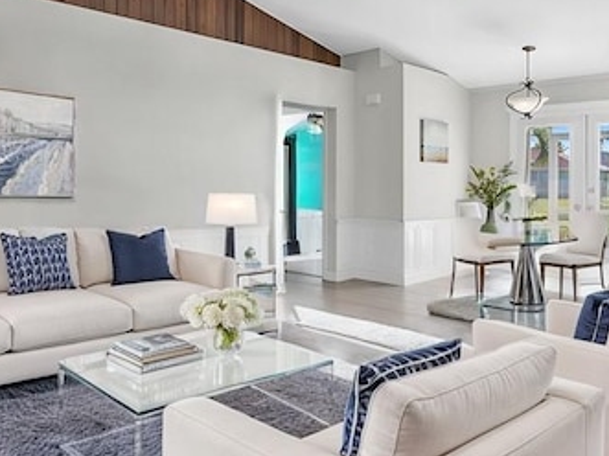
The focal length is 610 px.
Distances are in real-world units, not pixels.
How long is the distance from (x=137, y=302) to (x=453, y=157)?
547 centimetres

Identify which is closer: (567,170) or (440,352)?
(440,352)

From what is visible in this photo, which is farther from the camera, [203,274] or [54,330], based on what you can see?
[203,274]

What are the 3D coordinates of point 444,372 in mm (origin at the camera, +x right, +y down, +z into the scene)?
(319, 331, 1499)

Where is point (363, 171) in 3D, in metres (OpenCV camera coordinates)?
(0.70, -0.70, 7.52)

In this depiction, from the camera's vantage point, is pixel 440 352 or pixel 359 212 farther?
pixel 359 212

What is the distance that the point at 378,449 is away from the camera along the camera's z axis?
1348 millimetres

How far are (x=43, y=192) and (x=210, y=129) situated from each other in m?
1.82

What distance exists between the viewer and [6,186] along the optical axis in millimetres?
4471

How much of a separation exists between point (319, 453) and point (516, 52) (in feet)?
20.7

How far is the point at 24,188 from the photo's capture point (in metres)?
4.58

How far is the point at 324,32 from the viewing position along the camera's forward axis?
6.72 m

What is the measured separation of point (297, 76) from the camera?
6.72m

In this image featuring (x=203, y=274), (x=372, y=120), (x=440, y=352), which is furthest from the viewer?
(x=372, y=120)

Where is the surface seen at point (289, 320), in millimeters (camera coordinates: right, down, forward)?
(-146, 785, 5345)

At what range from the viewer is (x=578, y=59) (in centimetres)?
679

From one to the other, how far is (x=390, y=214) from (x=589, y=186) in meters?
2.56

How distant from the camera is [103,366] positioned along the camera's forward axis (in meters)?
2.76

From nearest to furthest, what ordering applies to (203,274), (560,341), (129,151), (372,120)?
(560,341)
(203,274)
(129,151)
(372,120)

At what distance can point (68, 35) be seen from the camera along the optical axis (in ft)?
15.7

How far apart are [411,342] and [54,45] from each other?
366cm

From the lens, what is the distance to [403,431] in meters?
1.32

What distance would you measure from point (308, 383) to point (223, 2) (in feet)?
13.1
